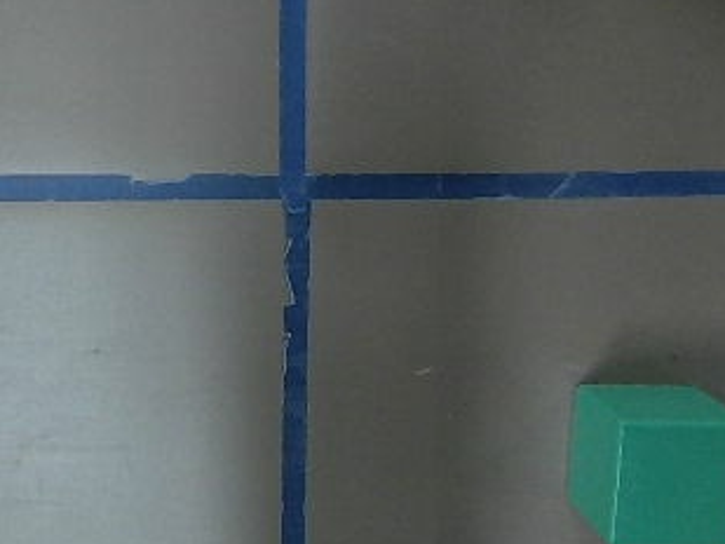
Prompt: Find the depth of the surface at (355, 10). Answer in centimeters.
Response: 41.2cm

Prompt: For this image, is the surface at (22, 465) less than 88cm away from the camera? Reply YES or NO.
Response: YES

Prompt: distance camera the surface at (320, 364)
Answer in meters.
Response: 0.434m

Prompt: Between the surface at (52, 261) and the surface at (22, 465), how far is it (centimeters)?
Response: 8.5cm

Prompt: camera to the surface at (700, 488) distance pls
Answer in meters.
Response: 0.409m

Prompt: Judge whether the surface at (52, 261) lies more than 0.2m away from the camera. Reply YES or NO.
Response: YES

